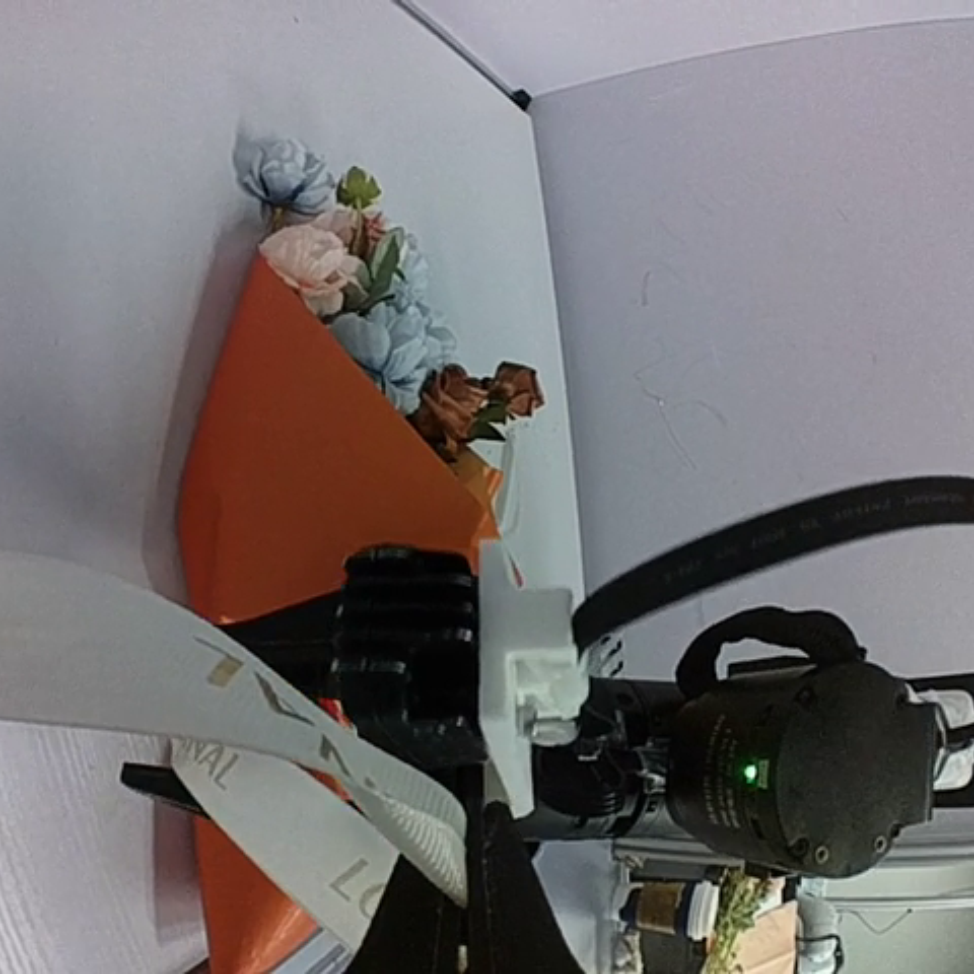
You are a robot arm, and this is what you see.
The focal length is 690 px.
To put the orange paper at [309, 471] dead centre, is aiming the camera a bit more to the right the correct fix? No.
After exchanging the two side halves of this picture, would the left half contain the part of the orange paper at [309, 471]? No.
